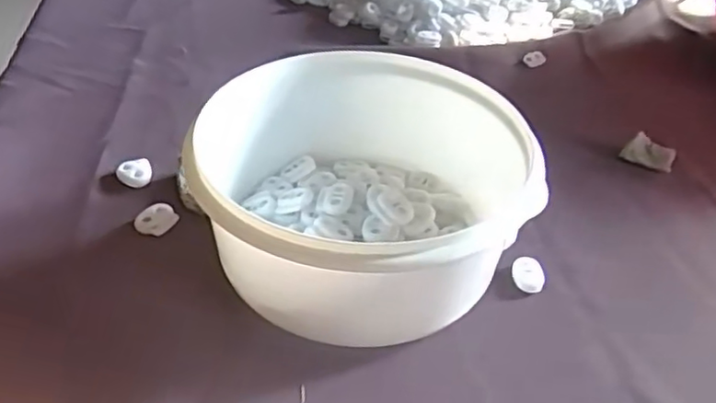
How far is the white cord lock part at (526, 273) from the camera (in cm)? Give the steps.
Endpoints: (528, 256), (528, 293)
Real size ≈ 1.9 cm
Size in pixels = 293 - 256 = 37 px
Focal length ≈ 630 px
Distance = focal length * real size / size in pixels = 630 * 1.9 / 37 = 32.4 cm
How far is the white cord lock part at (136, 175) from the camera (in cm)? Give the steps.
Endpoints: (115, 172), (152, 172)
Real size ≈ 2.2 cm
Size in pixels = 152 - 115 = 37 px
Distance = focal length * real size / size in pixels = 630 * 2.2 / 37 = 37.5 cm
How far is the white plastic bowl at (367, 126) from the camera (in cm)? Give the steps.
Endpoints: (184, 184), (548, 186)
Real size ≈ 18.4 cm
Size in pixels = sqrt((548 - 184)^2 + (186 - 184)^2) = 364 px
Distance = focal length * real size / size in pixels = 630 * 18.4 / 364 = 31.8 cm
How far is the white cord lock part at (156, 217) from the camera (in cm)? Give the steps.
Endpoints: (139, 233), (172, 207)
Real size ≈ 2.3 cm
Size in pixels = sqrt((172 - 139)^2 + (233 - 207)^2) = 42 px
Distance = focal length * real size / size in pixels = 630 * 2.3 / 42 = 34.5 cm
